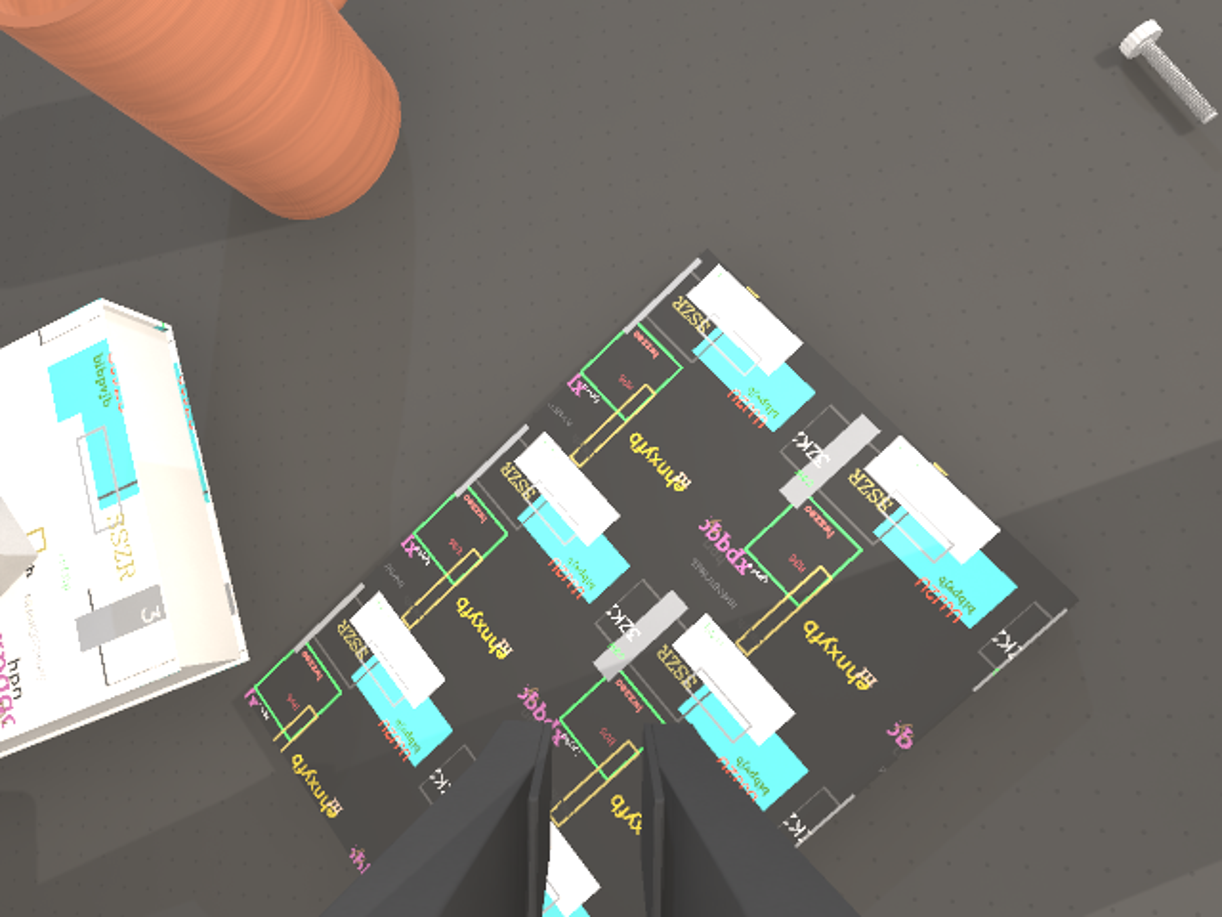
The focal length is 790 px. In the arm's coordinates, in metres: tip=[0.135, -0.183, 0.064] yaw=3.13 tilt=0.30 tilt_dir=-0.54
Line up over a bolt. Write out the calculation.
Bolt: pixel (1165, 67)
Going straight down, the gripper lands at: (675, 709)
Offset right in the picture ≈ 0.135 m
Offset up in the picture ≈ 0.178 m
Picture right, in the arm's axes = (cos(yaw), sin(yaw)) = (cos(3.13), sin(3.13)) = (-1.000, 0.012)
Picture up, in the arm's axes = (-sin(yaw), cos(yaw)) = (-0.012, -1.000)
Move = offset right · picture right + offset up · picture up = 0.135 · (-1.000, 0.012) + 0.178 · (-0.012, -1.000) = (-0.137, -0.176) m
Goal = tip + move = (0.135, -0.183) + (-0.137, -0.176) = (-0.002, -0.359) m
Length of the move = √((-0.137)² + (-0.176)²) = 0.223 m
Lined up before moving (within 0.02 m)? 0.223 ≥ 0.02, so no
